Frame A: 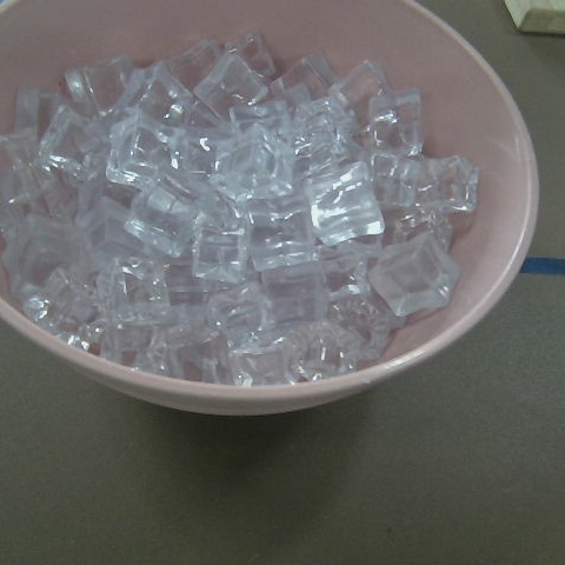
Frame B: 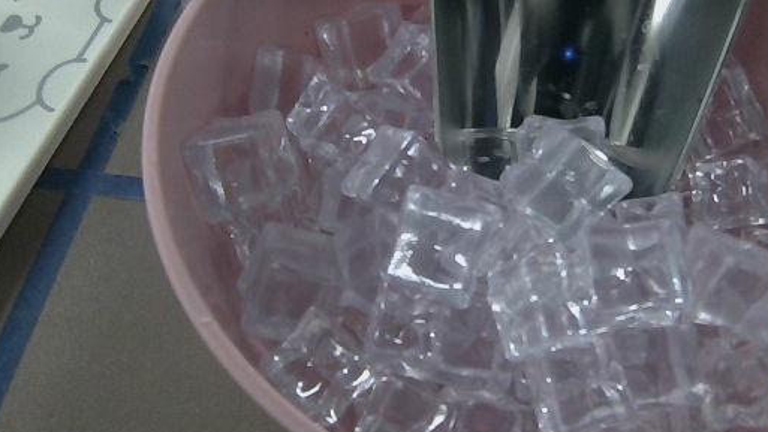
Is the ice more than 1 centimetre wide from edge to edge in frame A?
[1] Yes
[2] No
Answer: 1
